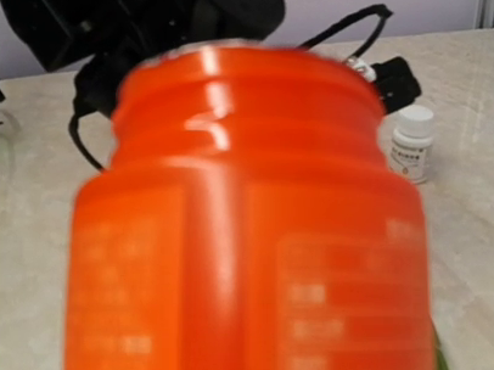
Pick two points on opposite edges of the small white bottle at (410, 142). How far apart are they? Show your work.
Actual size ≈ 3.1 cm
Endpoints: (392, 140), (431, 146)
Size in the image = √((431 - 392)² + (146 - 140)²) = 39 px
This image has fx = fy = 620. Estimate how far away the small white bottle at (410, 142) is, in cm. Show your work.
Depth = focal length × actual size / size in the image = 620 × 3.1 / 39 = 49.3 cm
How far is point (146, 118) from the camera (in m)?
0.081
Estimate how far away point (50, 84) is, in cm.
68.7
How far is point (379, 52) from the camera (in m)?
0.788
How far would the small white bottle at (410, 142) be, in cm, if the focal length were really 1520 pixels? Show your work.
Depth = focal length × actual size / size in the image = 1520 × 3.1 / 39 = 120.8 cm
